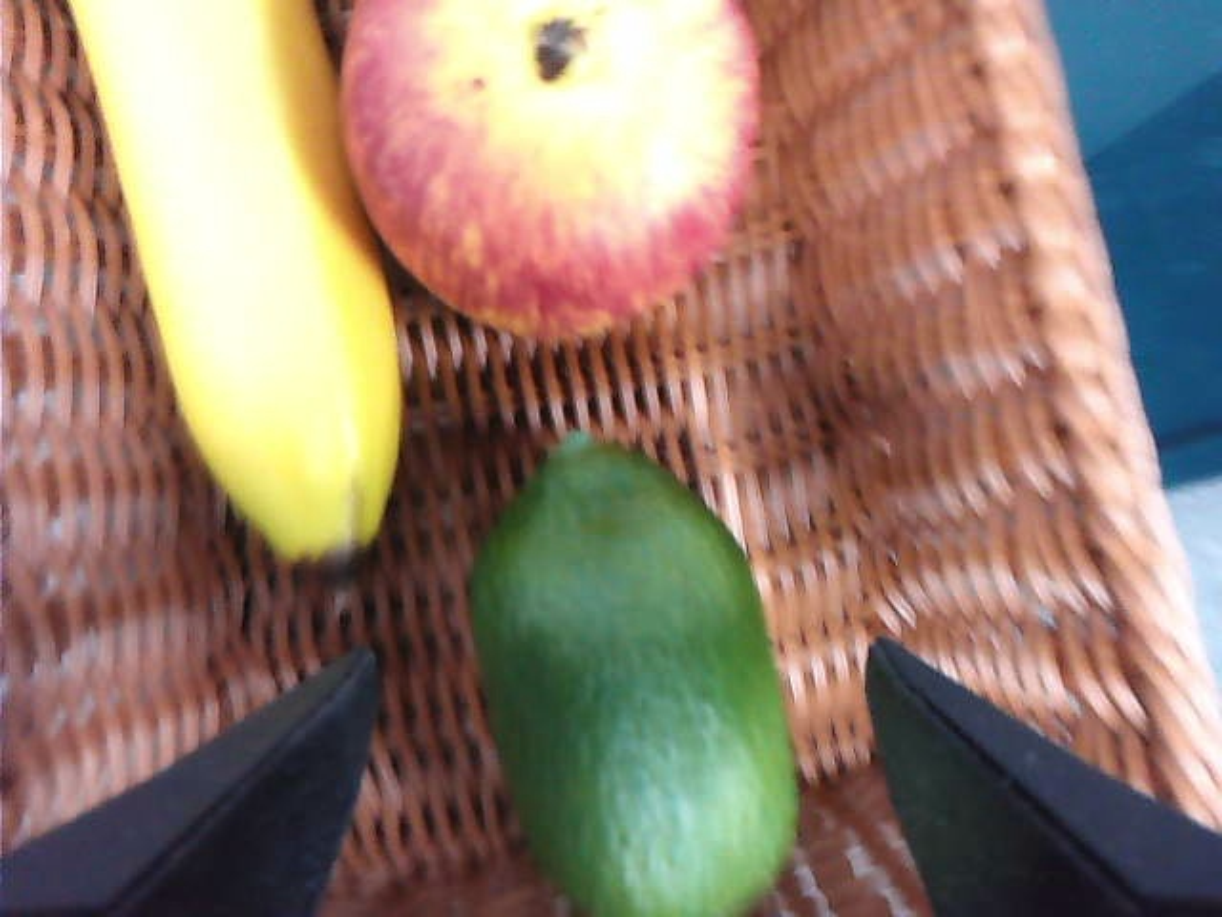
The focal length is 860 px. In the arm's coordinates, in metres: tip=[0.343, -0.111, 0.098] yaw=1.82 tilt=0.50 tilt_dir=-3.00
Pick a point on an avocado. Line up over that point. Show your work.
Avocado: pixel (634, 690)
Where the gripper would land: (628, 661)
Offset right in the picture ≈ 0.001 m
Offset up in the picture ≈ -0.004 m
Picture right, in the arm's axes = (cos(yaw), sin(yaw)) = (cos(1.82), sin(1.82)) = (-0.247, 0.969)
Picture up, in the arm's axes = (-sin(yaw), cos(yaw)) = (-0.969, -0.247)
Move = offset right × picture right + offset up × picture up = 0.001 × (-0.247, 0.969) + (-0.004) × (-0.969, -0.247) = (0.004, 0.002) m
Target = tip + move = (0.343, -0.111) + (0.004, 0.002) = (0.347, -0.109) m
Distance to move = √(0.004² + 0.002²) = 0.004 m
Lined up before the move (within 0.02 m)? 0.004 < 0.02, so yes
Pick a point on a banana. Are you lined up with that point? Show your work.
Banana: pixel (251, 268)
Where the gripper would land: (628, 661)
Offset right in the picture ≈ -0.062 m
Offset up in the picture ≈ 0.064 m
Picture right, in the arm's axes = (cos(yaw), sin(yaw)) = (cos(1.82), sin(1.82)) = (-0.247, 0.969)
Picture up, in the arm's axes = (-sin(yaw), cos(yaw)) = (-0.969, -0.247)
Move = offset right × picture right + offset up × picture up = -0.062 × (-0.247, 0.969) + 0.064 × (-0.969, -0.247) = (-0.047, -0.076) m
Target = tip + move = (0.343, -0.111) + (-0.047, -0.076) = (0.296, -0.187) m
Distance to move = √((-0.047)² + (-0.076)²) = 0.089 m
Lined up (within 0.02 m)? 0.089 ≥ 0.02, so no
